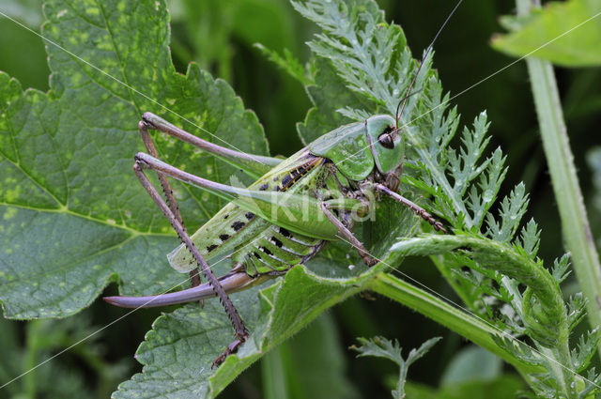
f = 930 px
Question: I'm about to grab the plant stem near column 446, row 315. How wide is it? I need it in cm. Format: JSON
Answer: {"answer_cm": 0.3}

